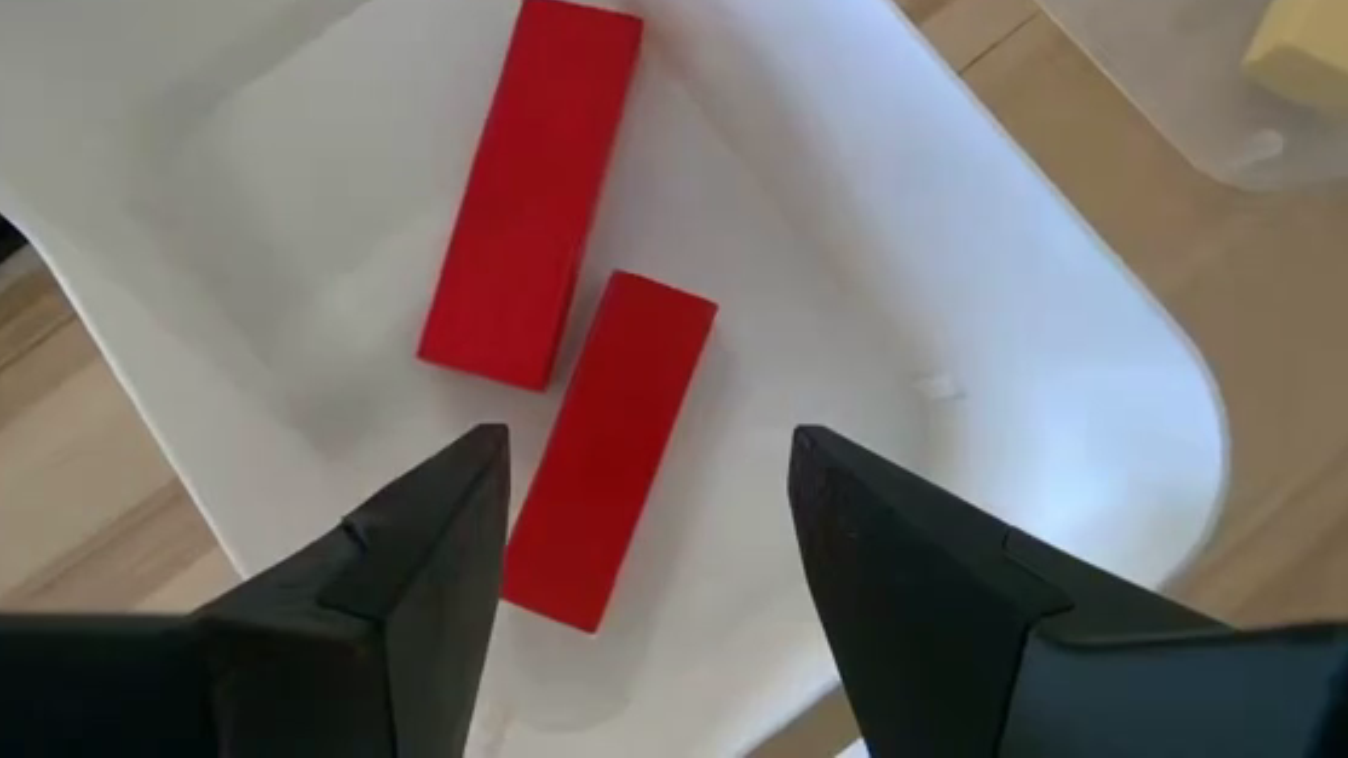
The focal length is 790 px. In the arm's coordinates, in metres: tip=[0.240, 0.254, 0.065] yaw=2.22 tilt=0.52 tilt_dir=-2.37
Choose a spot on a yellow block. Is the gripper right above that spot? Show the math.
Yellow block: at (1303, 54)
Where the gripper would land: (659, 465)
Offset right in the image ≈ 0.147 m
Offset up in the image ≈ 0.092 m
Image right, in the arm's axes = (cos(yaw), sin(yaw)) = (cos(2.22), sin(2.22)) = (-0.605, 0.797)
Image up, in the arm's axes = (-sin(yaw), cos(yaw)) = (-0.797, -0.605)
Move = offset right × image right + offset up × image up = 0.147 × (-0.605, 0.797) + 0.092 × (-0.797, -0.605) = (-0.162, 0.061) m
Goal = tip + move = (0.240, 0.254) + (-0.162, 0.061) = (0.078, 0.315) m
Length of the move = √((-0.162)² + 0.061²) = 0.173 m
Lined up (within 0.02 m)? 0.173 ≥ 0.02, so no
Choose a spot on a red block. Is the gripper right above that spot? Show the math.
Red block: at (545, 144)
Where the gripper would land: (659, 465)
Offset right in the image ≈ -0.026 m
Offset up in the image ≈ 0.074 m
Image right, in the arm's axes = (cos(yaw), sin(yaw)) = (cos(2.22), sin(2.22)) = (-0.605, 0.797)
Image up, in the arm's axes = (-sin(yaw), cos(yaw)) = (-0.797, -0.605)
Move = offset right × image right + offset up × image up = -0.026 × (-0.605, 0.797) + 0.074 × (-0.797, -0.605) = (-0.043, -0.065) m
Goal = tip + move = (0.240, 0.254) + (-0.043, -0.065) = (0.197, 0.189) m
Length of the move = √((-0.043)² + (-0.065)²) = 0.078 m
Lined up (within 0.02 m)? 0.078 ≥ 0.02, so no
